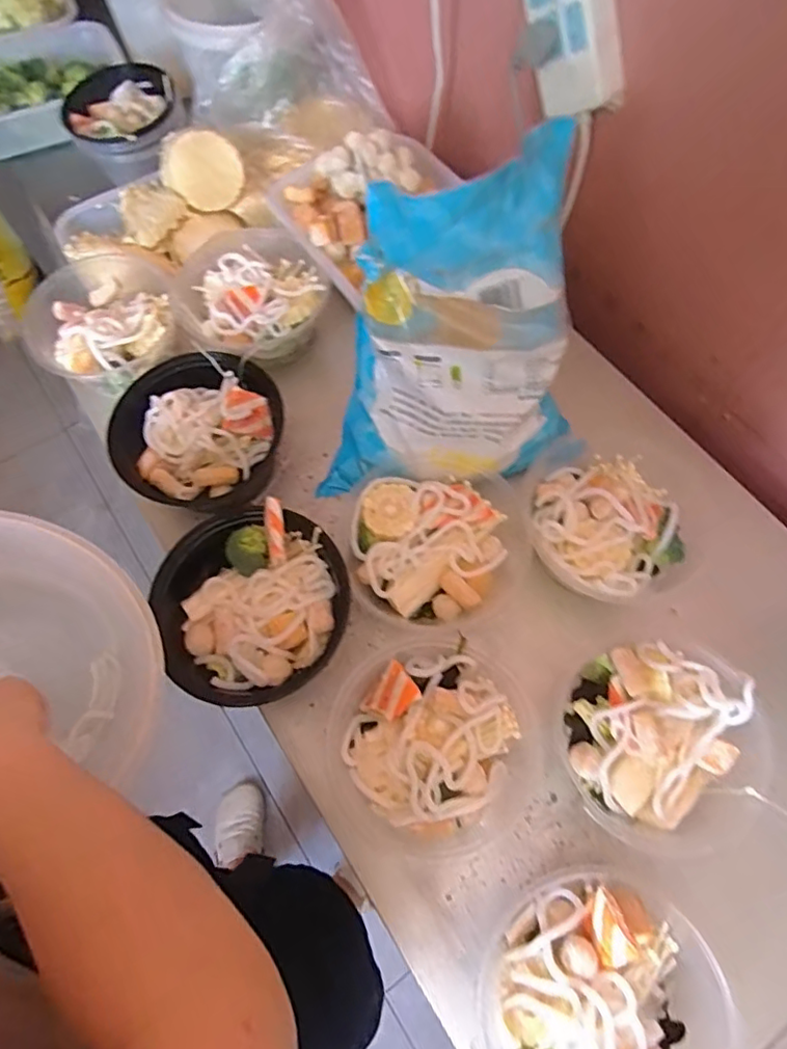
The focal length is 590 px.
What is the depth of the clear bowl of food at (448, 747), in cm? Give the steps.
Edge pixels: (437, 640), (437, 859)
Actual span ≈ 17.7 cm
Span in the image = 859 - 640 = 219 px
Depth = focal length · actual span / span in the image = 590 · 17.7 / 219 = 47.7 cm
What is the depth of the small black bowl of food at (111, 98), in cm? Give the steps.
Edge pixels: (63, 103), (174, 103)
Actual span ≈ 16.3 cm
Span in the image = 174 - 63 = 111 px
Depth = focal length · actual span / span in the image = 590 · 16.3 / 111 = 86.6 cm
